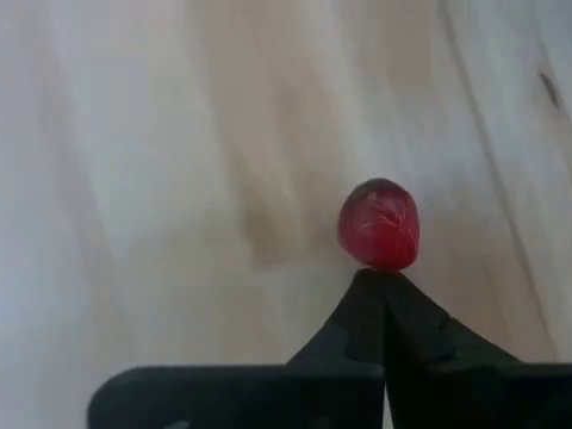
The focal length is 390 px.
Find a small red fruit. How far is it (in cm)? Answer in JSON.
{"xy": [377, 223], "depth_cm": 9.9}
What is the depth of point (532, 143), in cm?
11.7
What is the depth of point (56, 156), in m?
0.115
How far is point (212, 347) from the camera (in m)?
0.113
